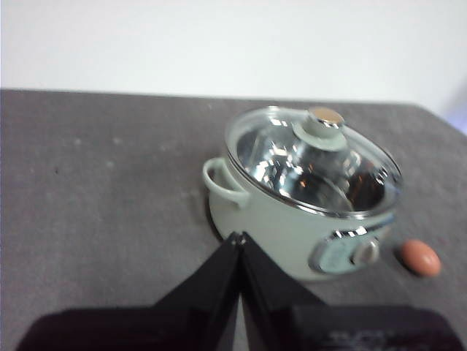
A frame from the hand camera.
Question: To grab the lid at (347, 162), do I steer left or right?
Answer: For the lid at (347, 162), it's right.

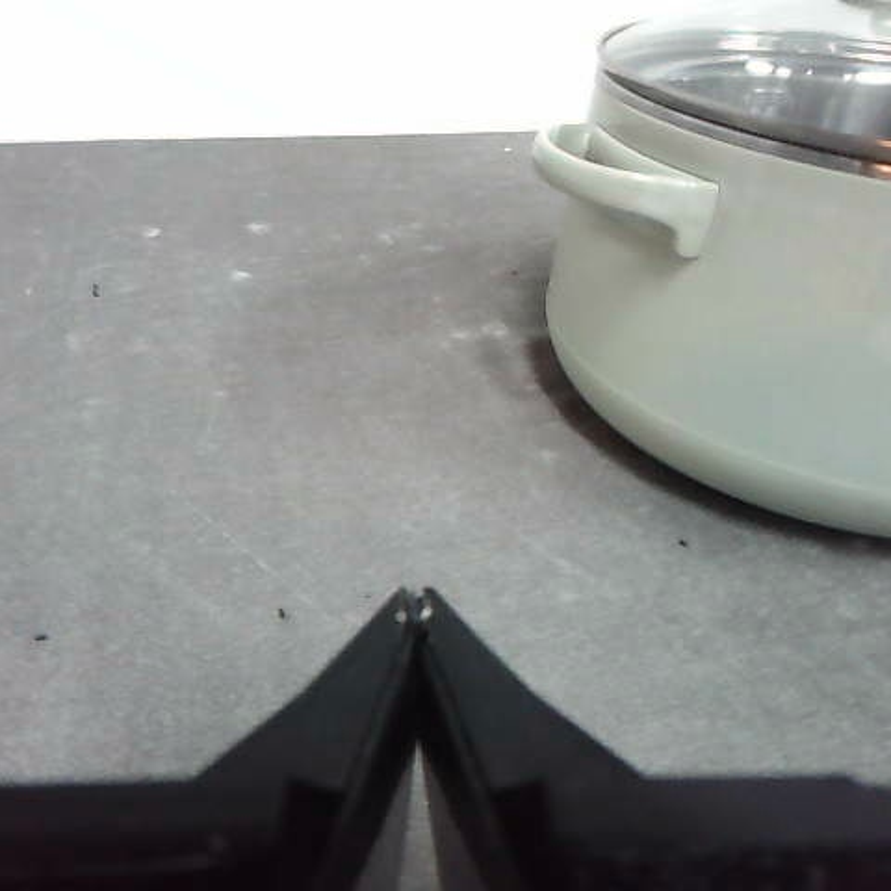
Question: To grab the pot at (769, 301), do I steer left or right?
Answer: For the pot at (769, 301), it's right.

